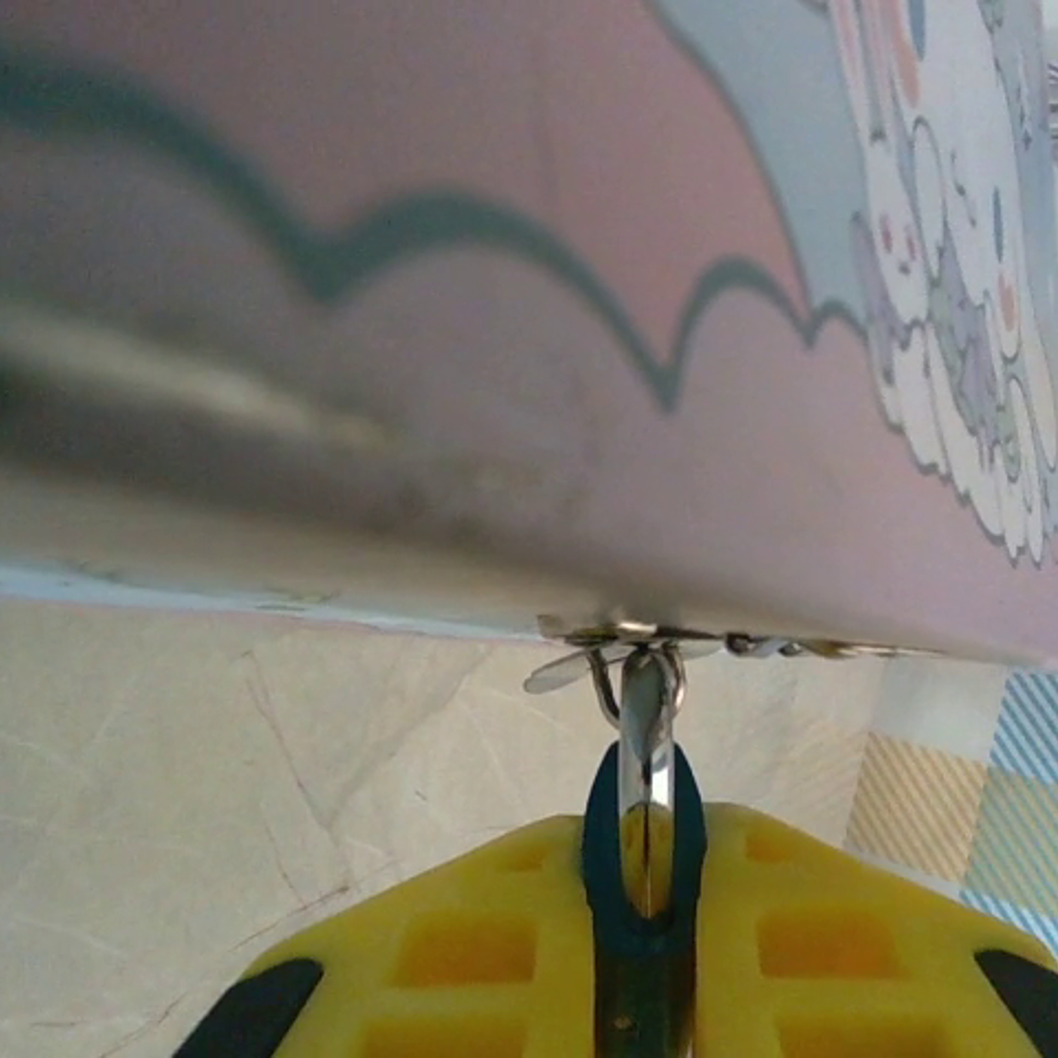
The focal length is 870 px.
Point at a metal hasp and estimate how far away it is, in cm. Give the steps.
Position in the image: (644, 825)
Opposite edges: (583, 850), (704, 850)
Span in the image = 704 - 583 = 121 px
Real span ≈ 1.1 cm
Distance = focal length × real span / span in the image = 870 × 1.1 / 121 = 7.9 cm
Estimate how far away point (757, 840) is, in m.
0.08
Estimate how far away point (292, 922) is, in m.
0.16
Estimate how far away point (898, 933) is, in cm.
6.6
